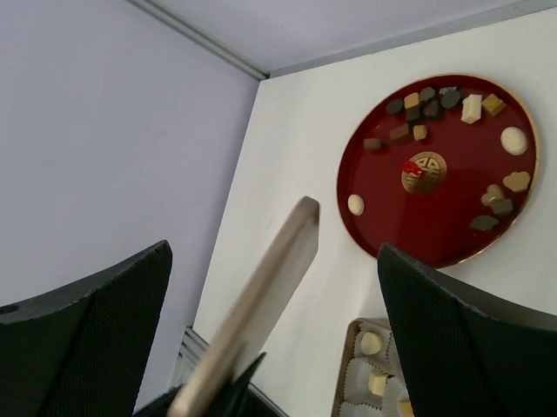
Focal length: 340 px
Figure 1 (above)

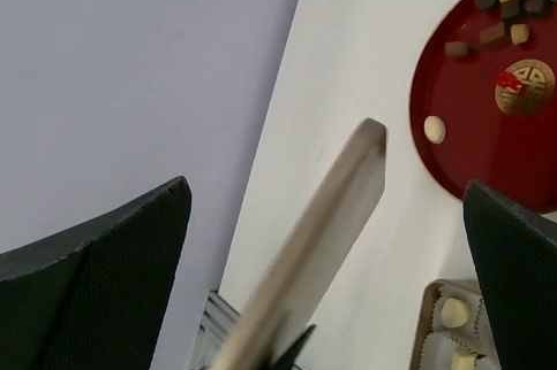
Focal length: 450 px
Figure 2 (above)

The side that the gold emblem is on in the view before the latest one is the right.
